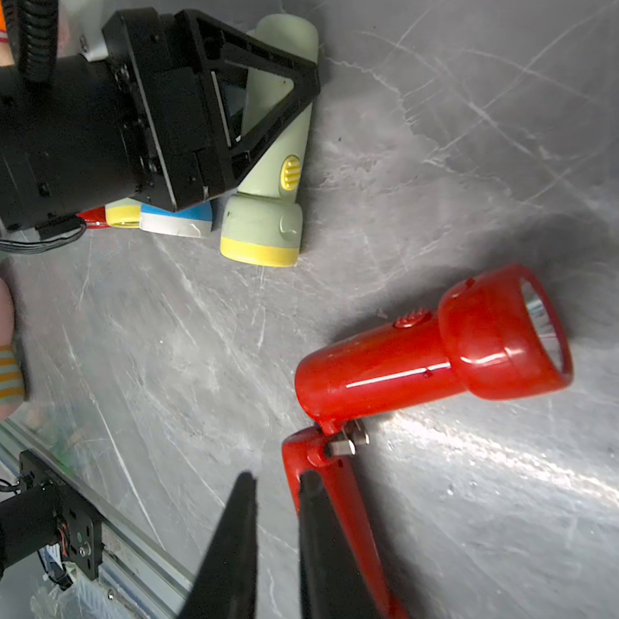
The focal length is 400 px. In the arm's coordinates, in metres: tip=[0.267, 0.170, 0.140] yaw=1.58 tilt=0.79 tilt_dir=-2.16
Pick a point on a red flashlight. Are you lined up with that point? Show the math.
Red flashlight: pixel (420, 362)
Where the gripper would land if it went straight down: (417, 385)
Error right in the picture: about 0.001 m
Error up in the picture: about 0.009 m
Picture right, in the arm's axes = (cos(yaw), sin(yaw)) = (cos(1.58), sin(1.58)) = (-0.009, 1.000)
Picture up, in the arm's axes = (-sin(yaw), cos(yaw)) = (-1.000, -0.009)
Move = error right * picture right + error up * picture up = 0.001 * (-0.009, 1.000) + 0.009 * (-1.000, -0.009) = (-0.009, 0.001) m
New position = tip + move = (0.267, 0.170) + (-0.009, 0.001) = (0.258, 0.171) m
Length of the move = sqrt((-0.009)^2 + 0.001^2) = 0.009 m
Lined up (within 0.02 m)? 0.009 < 0.02, so yes
